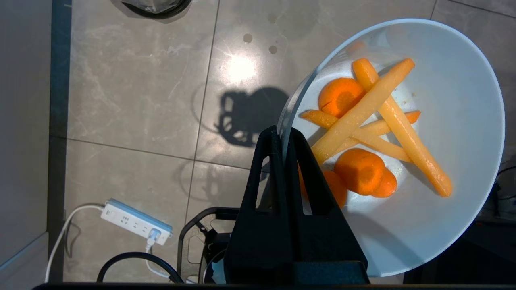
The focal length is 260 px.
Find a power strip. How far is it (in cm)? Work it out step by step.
Pixel: (127, 218)
Opposite edges: (104, 207), (170, 237)
Apparent size = √((170 − 104)² + (237 − 207)²) = 72 px
Actual size ≈ 21.3 cm
Depth = focal length × actual size / apparent size = 260 × 21.3 / 72 = 76.9 cm
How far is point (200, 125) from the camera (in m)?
0.766
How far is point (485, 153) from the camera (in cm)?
13.8
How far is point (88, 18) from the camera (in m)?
0.682
